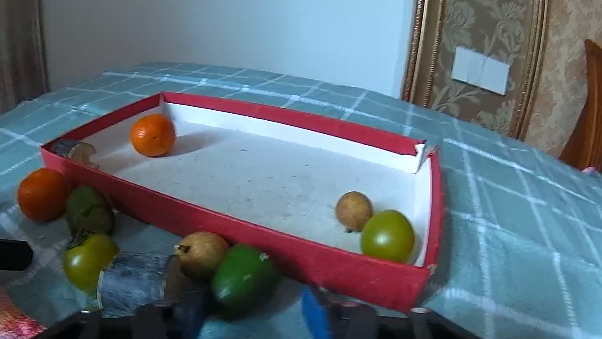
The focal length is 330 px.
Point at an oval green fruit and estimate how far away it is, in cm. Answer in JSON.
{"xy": [244, 279], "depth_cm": 14.1}
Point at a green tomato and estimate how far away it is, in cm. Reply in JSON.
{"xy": [89, 260], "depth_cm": 14.8}
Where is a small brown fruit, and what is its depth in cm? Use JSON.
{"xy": [353, 210], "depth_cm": 20.7}
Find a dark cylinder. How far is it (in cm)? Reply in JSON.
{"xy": [136, 282], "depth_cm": 13.1}
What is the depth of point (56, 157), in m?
0.23
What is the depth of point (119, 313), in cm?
13.0
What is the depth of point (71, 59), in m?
0.93
